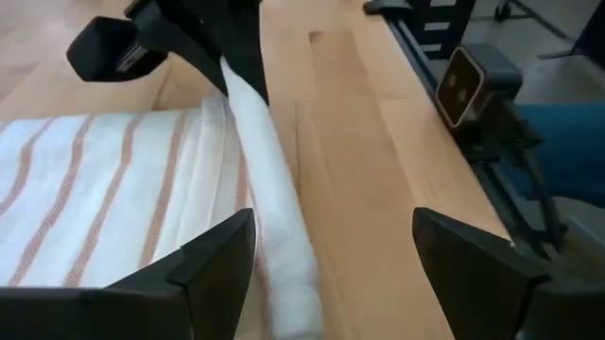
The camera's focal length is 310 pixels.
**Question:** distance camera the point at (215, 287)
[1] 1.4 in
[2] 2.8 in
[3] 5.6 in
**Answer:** 2

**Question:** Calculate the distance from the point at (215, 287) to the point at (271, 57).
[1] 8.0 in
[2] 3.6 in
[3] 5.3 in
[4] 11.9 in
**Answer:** 4

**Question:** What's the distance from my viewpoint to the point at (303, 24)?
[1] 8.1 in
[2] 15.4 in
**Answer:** 2

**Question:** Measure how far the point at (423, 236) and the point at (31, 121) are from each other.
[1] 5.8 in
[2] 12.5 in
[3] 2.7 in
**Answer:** 2

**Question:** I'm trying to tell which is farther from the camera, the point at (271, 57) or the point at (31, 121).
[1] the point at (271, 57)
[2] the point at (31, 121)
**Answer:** 1

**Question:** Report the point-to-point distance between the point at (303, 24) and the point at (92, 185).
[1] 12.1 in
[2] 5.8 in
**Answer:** 1

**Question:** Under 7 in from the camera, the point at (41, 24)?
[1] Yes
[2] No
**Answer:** 2

